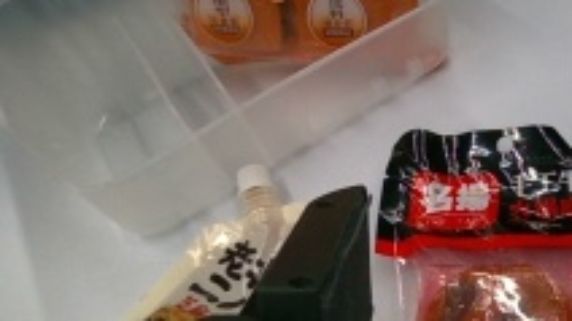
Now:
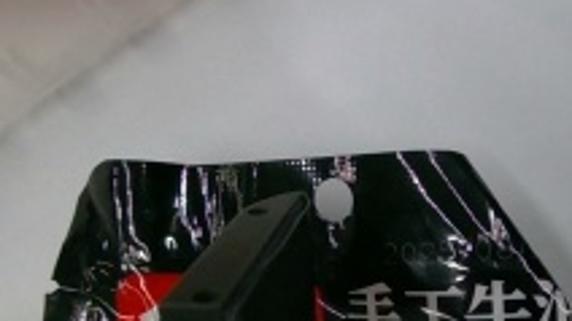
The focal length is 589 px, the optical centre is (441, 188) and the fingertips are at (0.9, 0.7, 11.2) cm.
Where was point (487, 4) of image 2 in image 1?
[555, 88]
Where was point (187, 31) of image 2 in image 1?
[409, 99]
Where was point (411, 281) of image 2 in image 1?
[536, 169]
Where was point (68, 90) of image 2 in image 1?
[351, 123]
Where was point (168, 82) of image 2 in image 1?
[403, 120]
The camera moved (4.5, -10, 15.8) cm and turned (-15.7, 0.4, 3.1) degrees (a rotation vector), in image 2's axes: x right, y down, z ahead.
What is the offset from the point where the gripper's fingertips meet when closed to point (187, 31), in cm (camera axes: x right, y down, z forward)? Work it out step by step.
In image 1: (409, 99)
Lens distortion: small
Corrected for the turn = (409, 99) rotated by (15.7, -0.4, -3.1) degrees = (392, -76)
Parallax in x = 392 − 187 = 205 px
Pixels from centre = 392 − 441 = -49 px
Depth = (focal length × move right − pixels from centre × move ahead) ÷ parallax = (589 × 4.5 − (-49) × 15.8) ÷ 205 = (2650.5 − (-774.2)) ÷ 205 = 3424.7 ÷ 205 = 16.7 cm
Right of the camera = (x − centre x) × depth ÷ focal length = (187 − 441) × 16.7 ÷ 589 = -7.2 cm
Down from the camera = (y − centre y) × depth ÷ focal length = (31 − 188) × 16.7 ÷ 589 = -4.5 cm
Offset = (right, down, depth) − fingertips = (-7.2, -4.5, 16.7) − (0.9, 0.7, 11.2) = (-8.1, -5.2, 5.5) cm
If I closed now, would that point be between the fingertips? no
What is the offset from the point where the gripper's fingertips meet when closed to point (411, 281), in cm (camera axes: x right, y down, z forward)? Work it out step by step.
In image 1: (536, 169)
Lens distortion: small
Corrected for the turn = (536, 169) rotated by (15.7, -0.4, -3.1) degrees = (531, -3)
Parallax in y = -3 − 281 = -284 px
Pixels from centre = -3 − 188 = -191 px
Depth = (focal length × move down − pixels from centre × move ahead) ÷ parallax = (589 × (-10) − (-191) × 15.8) ÷ (-284) = (-5890 − (-3017.8)) ÷ (-284) = -2872.2 ÷ (-284) = 10.1 cm
Right of the camera = (x − centre x) × depth ÷ focal length = (411 − 441) × 10.1 ÷ 589 = -0.5 cm
Down from the camera = (y − centre y) × depth ÷ focal length = (281 − 188) × 10.1 ÷ 589 = 1.6 cm
Offset = (right, down, depth) − fingertips = (-0.5, 1.6, 10.1) − (0.9, 0.7, 11.2) = (-1.4, 0.9, -1.1) cm
If I closed now, would that point be between the fingertips? yes
